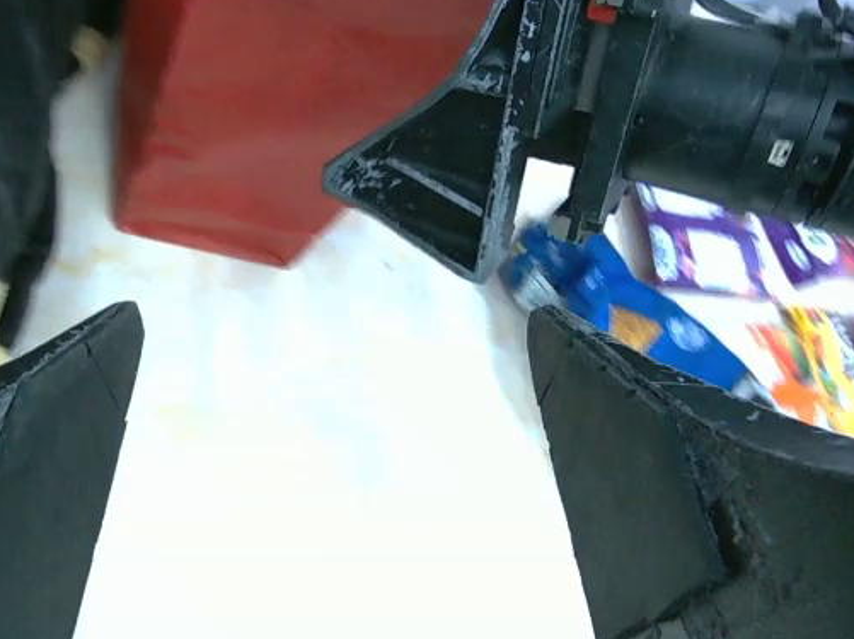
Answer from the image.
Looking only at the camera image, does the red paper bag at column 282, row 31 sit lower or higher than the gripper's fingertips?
Higher.

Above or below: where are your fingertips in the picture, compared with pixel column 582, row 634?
Above.

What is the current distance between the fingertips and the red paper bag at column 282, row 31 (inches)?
About 5.5 in.

